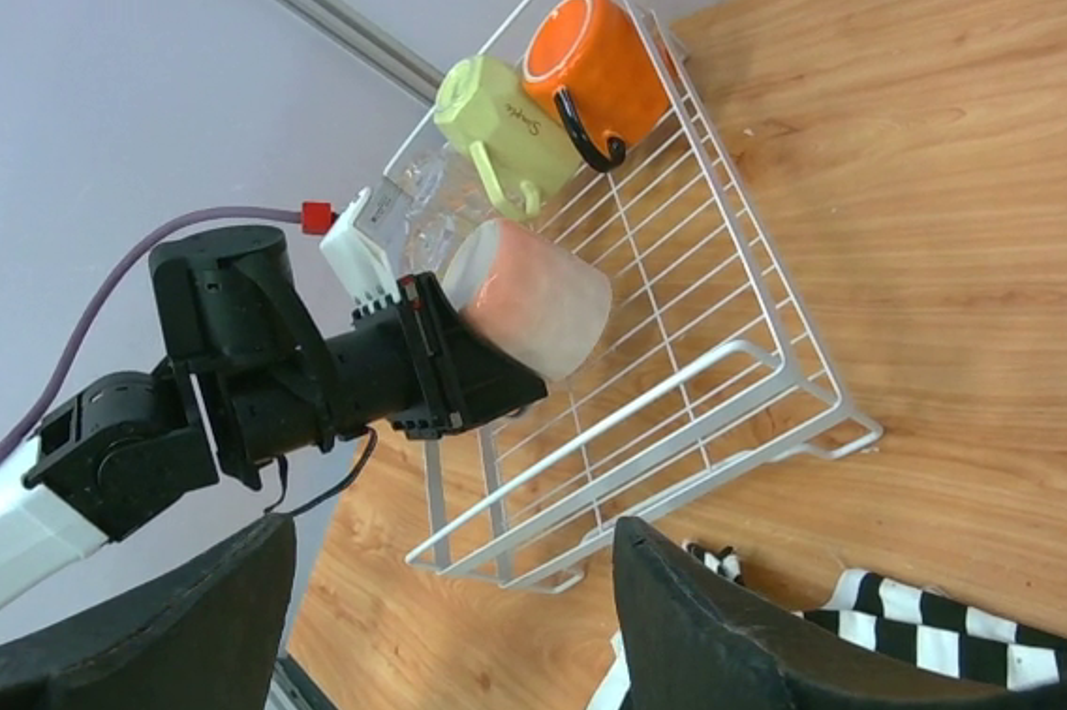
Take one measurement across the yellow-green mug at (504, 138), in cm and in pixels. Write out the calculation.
Real size ≈ 12.5 cm
Opposite edges: (451, 71), (551, 196)
Size in the image = √((551 − 451)² + (196 − 71)²) = 160 px
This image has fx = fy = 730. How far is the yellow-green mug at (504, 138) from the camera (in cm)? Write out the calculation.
Depth = focal length × real size / size in the image = 730 × 12.5 / 160 = 57.0 cm
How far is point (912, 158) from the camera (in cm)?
42.8
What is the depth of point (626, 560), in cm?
13.3
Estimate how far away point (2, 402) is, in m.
0.706
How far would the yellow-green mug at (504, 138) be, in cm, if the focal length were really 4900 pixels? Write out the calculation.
Depth = focal length × real size / size in the image = 4900 × 12.5 / 160 = 382.8 cm
